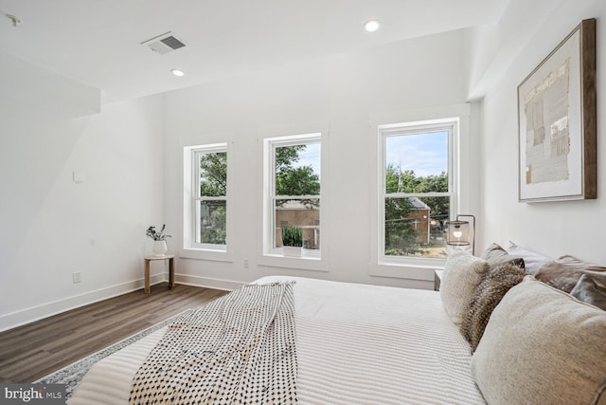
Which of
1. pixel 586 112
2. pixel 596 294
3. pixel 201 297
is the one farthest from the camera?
pixel 201 297

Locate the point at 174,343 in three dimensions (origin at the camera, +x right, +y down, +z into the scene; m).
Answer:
(-0.59, 0.64, 1.26)

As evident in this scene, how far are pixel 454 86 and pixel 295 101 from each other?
5.99ft

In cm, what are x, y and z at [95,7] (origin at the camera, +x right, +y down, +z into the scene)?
(-136, -128, 181)

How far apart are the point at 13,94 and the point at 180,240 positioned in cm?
247

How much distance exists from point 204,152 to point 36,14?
100 inches

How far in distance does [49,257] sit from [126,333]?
4.42 ft

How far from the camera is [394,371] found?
41.9 inches

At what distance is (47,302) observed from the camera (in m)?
3.02

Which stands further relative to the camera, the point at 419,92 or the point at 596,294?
the point at 419,92

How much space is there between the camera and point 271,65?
8.59ft

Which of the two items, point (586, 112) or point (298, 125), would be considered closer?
point (586, 112)

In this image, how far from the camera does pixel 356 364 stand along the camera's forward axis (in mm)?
1109

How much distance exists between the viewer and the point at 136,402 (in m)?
0.97

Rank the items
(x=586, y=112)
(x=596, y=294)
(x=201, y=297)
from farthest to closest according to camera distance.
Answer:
(x=201, y=297)
(x=586, y=112)
(x=596, y=294)

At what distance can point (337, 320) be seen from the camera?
59.4 inches

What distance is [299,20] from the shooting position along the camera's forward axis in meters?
1.97

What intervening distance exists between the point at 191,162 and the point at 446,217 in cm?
374

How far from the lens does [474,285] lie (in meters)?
1.34

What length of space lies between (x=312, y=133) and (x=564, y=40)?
2.43m

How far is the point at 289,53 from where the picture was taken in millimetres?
2416

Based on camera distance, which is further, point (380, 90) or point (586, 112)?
point (380, 90)

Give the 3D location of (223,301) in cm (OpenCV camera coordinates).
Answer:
(-52, 64, 181)
